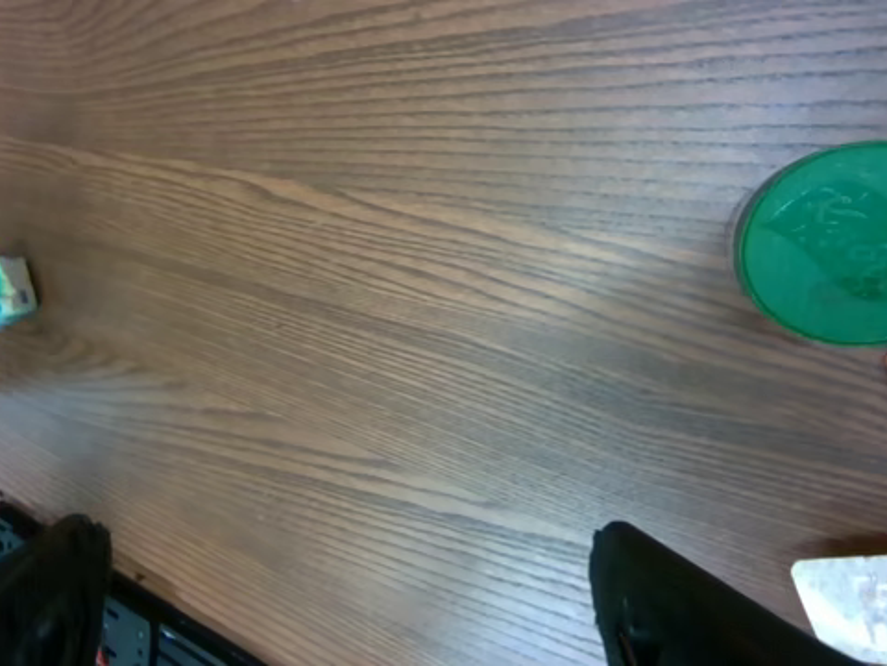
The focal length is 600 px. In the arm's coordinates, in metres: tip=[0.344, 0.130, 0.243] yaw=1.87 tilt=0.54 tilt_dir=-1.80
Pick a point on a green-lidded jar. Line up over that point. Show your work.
Green-lidded jar: at (845, 234)
Going straight down, the gripper lands at: (586, 326)
Offset right in the picture: about 0.088 m
Offset up in the picture: about 0.049 m
Picture right, in the arm's axes = (cos(yaw), sin(yaw)) = (cos(1.87), sin(1.87)) = (-0.295, 0.956)
Picture up, in the arm's axes = (-sin(yaw), cos(yaw)) = (-0.956, -0.295)
Move = offset right * picture right + offset up * picture up = 0.088 * (-0.295, 0.956) + 0.049 * (-0.956, -0.295) = (-0.073, 0.070) m
New position = tip + move = (0.344, 0.130) + (-0.073, 0.070) = (0.271, 0.200) m
Distance to move = sqrt((-0.073)^2 + 0.070^2) = 0.101 m
Lined up before moving (within 0.02 m)? 0.101 >= 0.02, so no
